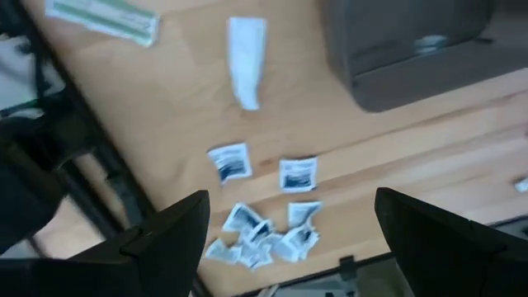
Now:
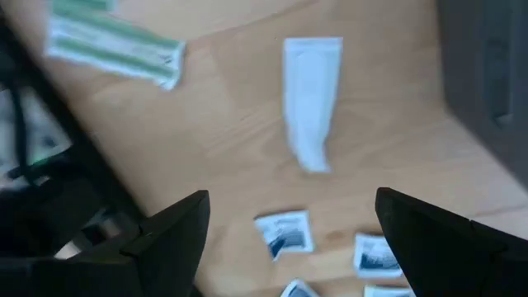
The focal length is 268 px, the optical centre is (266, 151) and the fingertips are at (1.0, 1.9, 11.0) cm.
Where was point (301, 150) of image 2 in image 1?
[240, 96]
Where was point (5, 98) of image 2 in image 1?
[7, 46]
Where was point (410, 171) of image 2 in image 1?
[311, 111]
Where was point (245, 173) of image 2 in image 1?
[201, 115]
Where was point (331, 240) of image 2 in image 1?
[263, 166]
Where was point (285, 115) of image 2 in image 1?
[230, 70]
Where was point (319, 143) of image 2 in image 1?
[253, 91]
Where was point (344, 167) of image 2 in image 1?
[270, 109]
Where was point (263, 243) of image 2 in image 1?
[214, 170]
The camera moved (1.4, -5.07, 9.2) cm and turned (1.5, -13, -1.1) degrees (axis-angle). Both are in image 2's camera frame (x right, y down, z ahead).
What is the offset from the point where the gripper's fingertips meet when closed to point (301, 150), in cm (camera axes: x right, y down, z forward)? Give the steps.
Same point in image 1: (240, 96)
Lens distortion: small
Corrected for the turn = (240, 96) rotated by (-1.5, 13, 1.1) degrees = (302, 103)
Shift in y = 103 - 150 = -47 px
Pixels from centre = 103 - 151 = -48 px
Depth = (focal length * move down - pixels from centre * move ahead) / shift = (268 * (-5.07) - (-48) * 9.2) / (-47) = (-1358.76 - (-441.6)) / (-47) = -917.16 / (-47) = 19.5 cm
Right of the camera = (x - centre x) * depth / focal length = (301 - 266) * 19.5 / 268 = 2.5 cm
Down from the camera = (y - centre y) * depth / focal length = (150 - 151) * 19.5 / 268 = -0.1 cm
Offset = (right, down, depth) - fingertips = (2.5, -0.1, 19.5) - (1.0, 1.9, 11.0) = (1.5, -2.0, 8.5) cm
Would closing now pinch that exact spot? no
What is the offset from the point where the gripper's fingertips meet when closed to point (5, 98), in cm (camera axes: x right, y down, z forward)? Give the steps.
Same point in image 1: (7, 46)
Lens distortion: small
Corrected for the turn = (7, 46) rotated by (-1.5, 13, 1.1) degrees = (108, 66)
Shift in x = 108 - 5 = 103 px
Pixels from centre = 108 - 266 = -158 px
Depth = (focal length * move right - pixels from centre * move ahead) / shift = (268 * 1.4 - (-158) * 9.2) / 103 = (375.2 - (-1453.6)) / 103 = 1828.8 / 103 = 17.8 cm
Right of the camera: about -17.5 cm
Down from the camera: about -3.5 cm
Offset = (right, down, depth) - fingertips = (-17.5, -3.5, 17.8) - (1.0, 1.9, 11.0) = (-18.5, -5.4, 6.8) cm
Would closing now pinch that exact spot? no
